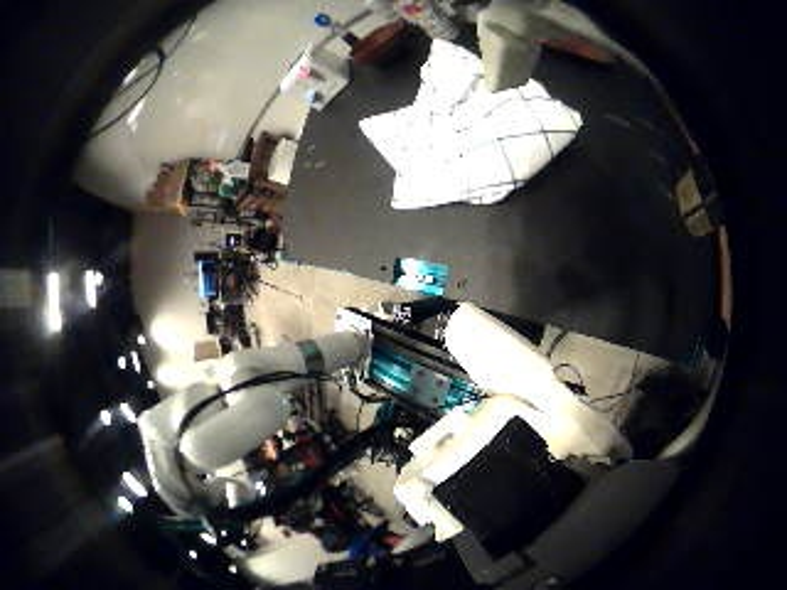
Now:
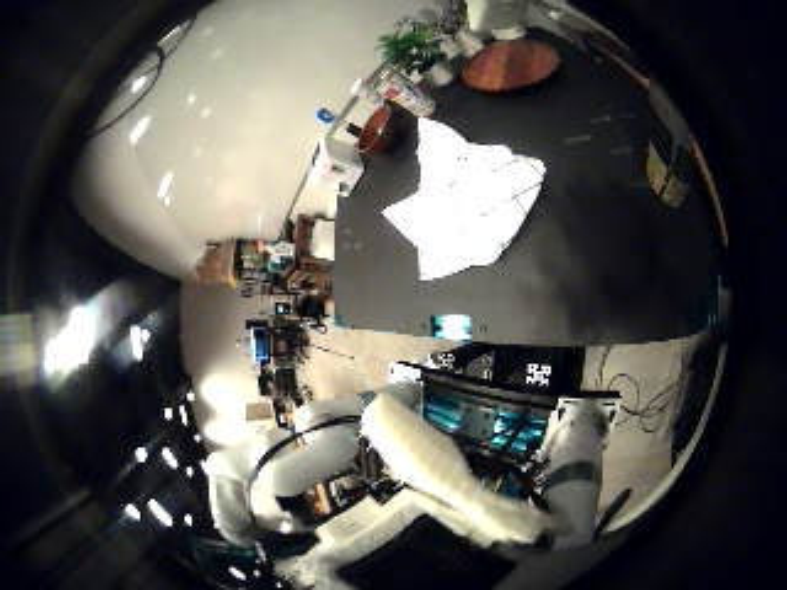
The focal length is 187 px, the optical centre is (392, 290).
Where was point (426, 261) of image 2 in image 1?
[404, 187]
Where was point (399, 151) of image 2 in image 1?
[396, 68]
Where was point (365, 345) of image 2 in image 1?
[315, 285]
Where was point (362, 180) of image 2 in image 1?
[343, 93]
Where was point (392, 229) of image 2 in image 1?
[368, 147]
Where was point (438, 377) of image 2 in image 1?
[390, 331]
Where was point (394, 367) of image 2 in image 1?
[342, 313]
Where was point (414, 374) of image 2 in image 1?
[363, 324]
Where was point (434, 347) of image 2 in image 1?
[387, 296]
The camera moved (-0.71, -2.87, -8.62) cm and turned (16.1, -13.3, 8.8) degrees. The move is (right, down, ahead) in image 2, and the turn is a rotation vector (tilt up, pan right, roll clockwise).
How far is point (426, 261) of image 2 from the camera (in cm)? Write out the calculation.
Match in image 1: (404, 187)
Lens distortion: too large to triangulate
Depth by eye ≈ 37.6 cm
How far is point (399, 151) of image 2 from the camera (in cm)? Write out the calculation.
Match in image 1: (396, 68)
Lens distortion: too large to triangulate
Depth by eye ≈ 50.4 cm
